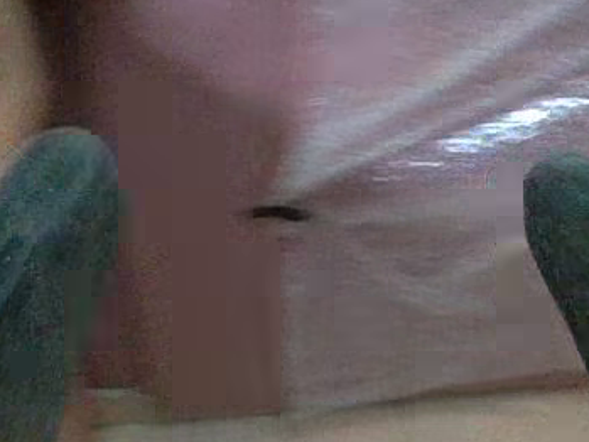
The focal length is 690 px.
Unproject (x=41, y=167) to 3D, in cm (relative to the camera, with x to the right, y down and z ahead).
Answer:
(-3.3, -0.7, 8.8)

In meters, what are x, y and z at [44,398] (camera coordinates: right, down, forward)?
(-0.028, 0.020, 0.078)

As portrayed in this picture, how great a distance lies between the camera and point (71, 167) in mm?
89

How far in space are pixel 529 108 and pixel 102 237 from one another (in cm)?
46.6

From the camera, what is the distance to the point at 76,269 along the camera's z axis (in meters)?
0.085

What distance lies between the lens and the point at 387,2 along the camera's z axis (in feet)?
1.378

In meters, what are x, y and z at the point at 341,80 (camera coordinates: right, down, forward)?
(0.032, -0.097, 0.459)

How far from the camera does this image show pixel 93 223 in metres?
0.091

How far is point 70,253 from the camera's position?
0.082 metres

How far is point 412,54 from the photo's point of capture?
1.475ft

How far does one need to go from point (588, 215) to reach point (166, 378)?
803 millimetres

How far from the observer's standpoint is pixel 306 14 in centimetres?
43.0

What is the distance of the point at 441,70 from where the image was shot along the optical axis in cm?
46.1

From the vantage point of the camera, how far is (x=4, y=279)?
68mm
